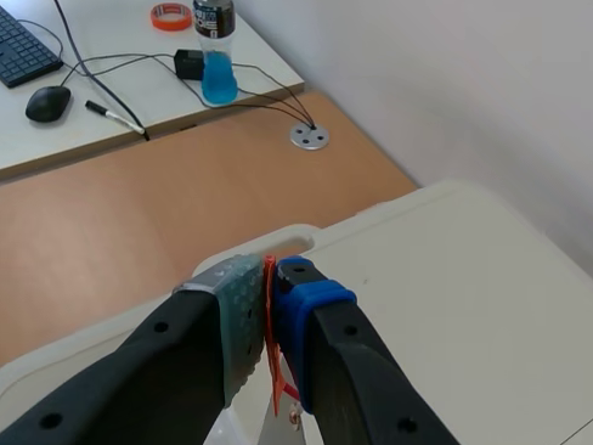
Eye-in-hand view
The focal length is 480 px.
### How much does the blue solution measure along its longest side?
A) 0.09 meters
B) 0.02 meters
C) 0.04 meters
A) 0.09 meters

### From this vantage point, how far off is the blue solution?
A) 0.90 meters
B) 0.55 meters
A) 0.90 meters

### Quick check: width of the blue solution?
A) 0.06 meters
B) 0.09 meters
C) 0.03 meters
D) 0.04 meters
A) 0.06 meters

